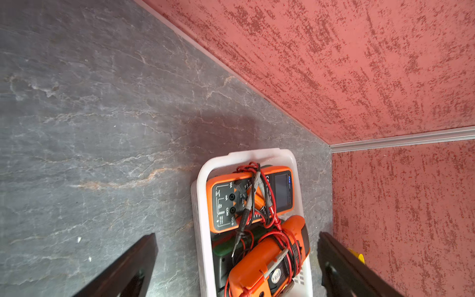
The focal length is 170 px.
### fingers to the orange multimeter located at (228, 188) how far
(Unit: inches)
6.1 inches

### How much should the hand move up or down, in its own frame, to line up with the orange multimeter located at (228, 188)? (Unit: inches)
Down 3.0 inches

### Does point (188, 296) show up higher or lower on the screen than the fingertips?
Lower

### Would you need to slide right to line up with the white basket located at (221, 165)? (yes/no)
No

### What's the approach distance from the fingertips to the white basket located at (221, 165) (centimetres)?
15.4 centimetres

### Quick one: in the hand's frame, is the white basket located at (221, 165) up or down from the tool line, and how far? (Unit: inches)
Down 2.0 inches

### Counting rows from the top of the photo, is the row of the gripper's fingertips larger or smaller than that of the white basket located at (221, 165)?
Larger

